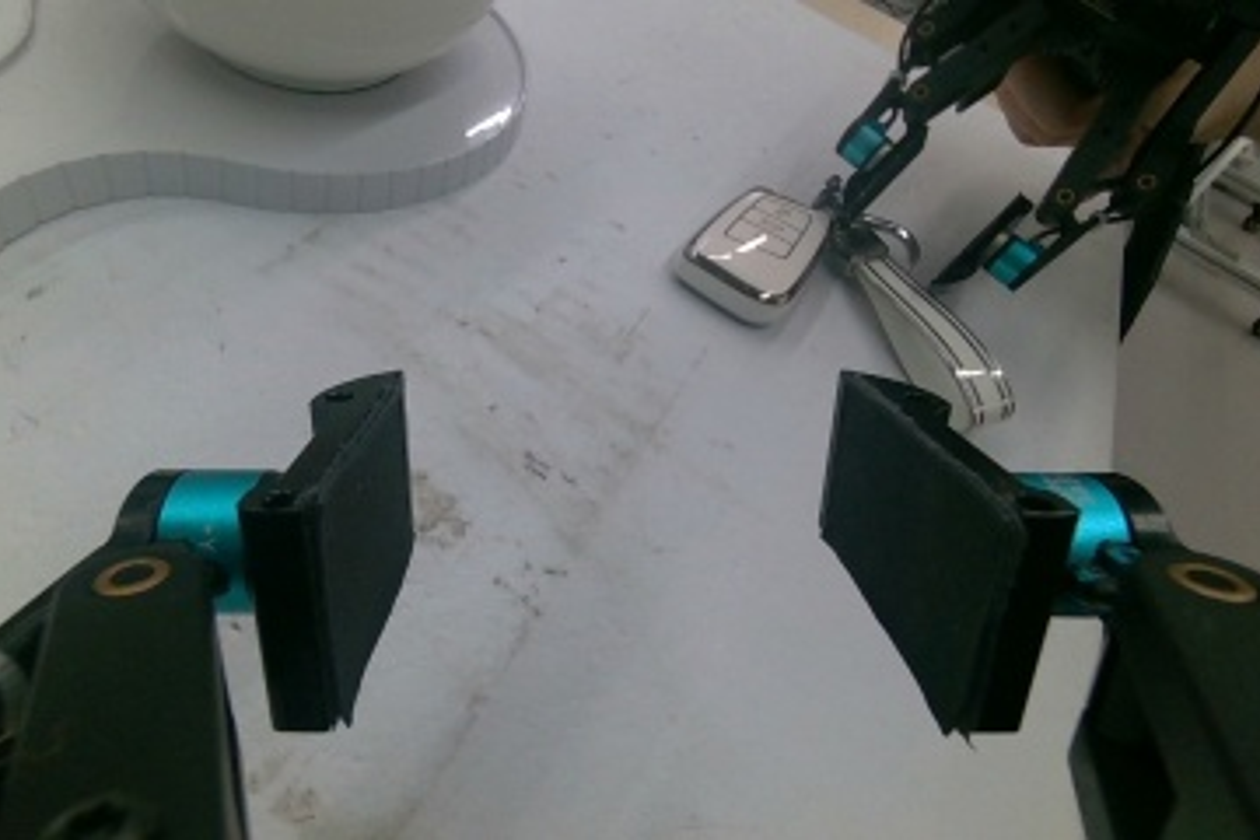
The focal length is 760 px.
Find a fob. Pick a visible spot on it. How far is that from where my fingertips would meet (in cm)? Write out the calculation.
Where the fingertips would meet: at (618, 470), depth ≈ 11.4 cm
Fob: at (757, 253), depth ≈ 26.1 cm
Ahead = object depth − fingertip depth = 26.1 − 11.4 = 14.7 cm
Right of the fingertips ≈ 6.1 cm
Down from the fingertips ≈ -6.5 cm
Total distance = √(ahead² + right² + down²) = √(14.7² + 6.1² + (-6.5)²) = 17.2 cm
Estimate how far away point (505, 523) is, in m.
0.193
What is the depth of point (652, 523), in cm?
20.5
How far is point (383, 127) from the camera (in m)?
0.253
